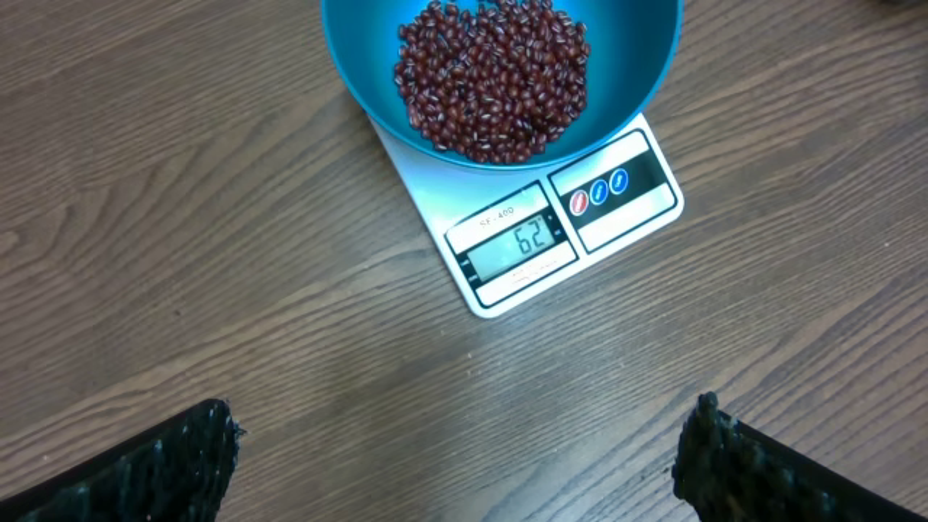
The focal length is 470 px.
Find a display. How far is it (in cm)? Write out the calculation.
Pixel: (527, 238)
Opposite edges: (474, 268), (548, 228)
Span in the image = sqrt((548 - 474)^2 + (268 - 228)^2) = 84 px
Actual span ≈ 5.2 cm
Distance from the camera = focal length * actual span / span in the image = 470 * 5.2 / 84 = 29.1 cm
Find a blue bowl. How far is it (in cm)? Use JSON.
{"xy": [632, 35], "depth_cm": 25.3}
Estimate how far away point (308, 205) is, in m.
0.310
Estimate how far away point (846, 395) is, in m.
0.302
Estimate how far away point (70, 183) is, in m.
0.310
